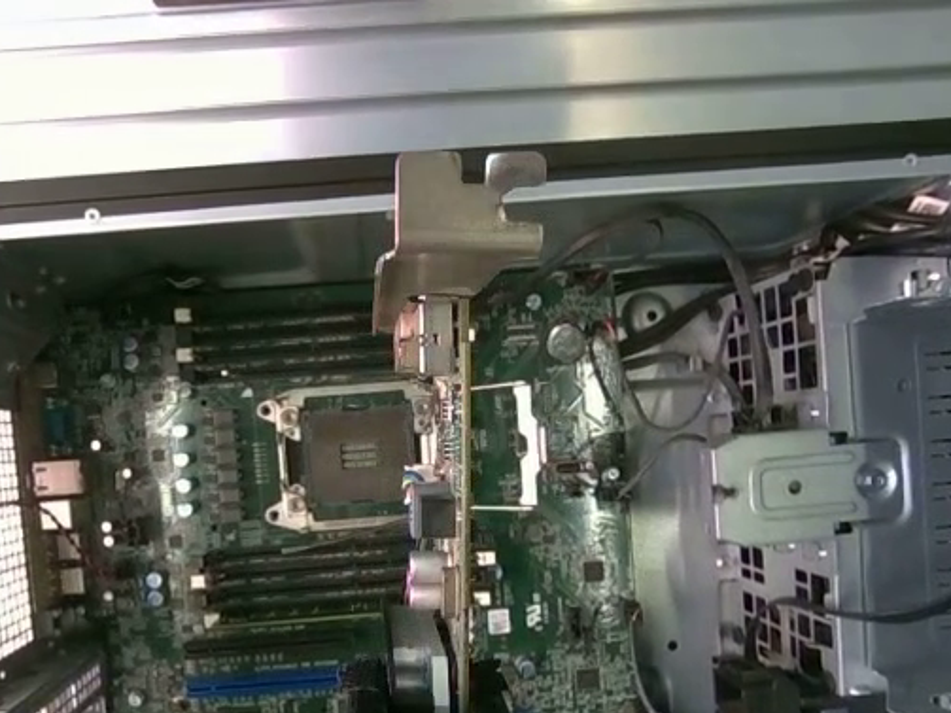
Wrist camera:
Operator: How long would the silver metal bracket at 789,486 be if I held it up to a ruler?
Robot: I'd say 8.3 cm.
Operator: Judging by the image, how wide do you think the silver metal bracket at 789,486 is?
Robot: The silver metal bracket at 789,486: about 4.9 cm.
Operator: Can you tell how far the silver metal bracket at 789,486 is from the camera?
Robot: Around 32.1 cm.
